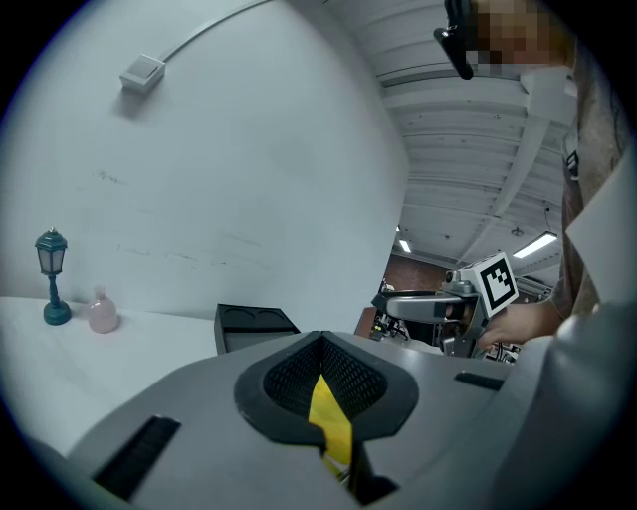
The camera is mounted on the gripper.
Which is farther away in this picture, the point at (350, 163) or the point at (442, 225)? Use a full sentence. When the point at (350, 163) and the point at (442, 225) are compared by camera distance, the farther is the point at (442, 225).
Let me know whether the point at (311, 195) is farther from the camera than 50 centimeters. yes
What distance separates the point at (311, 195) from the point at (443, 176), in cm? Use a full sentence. The vector from the point at (311, 195) to the point at (443, 176) has a length of 215.2 centimeters.
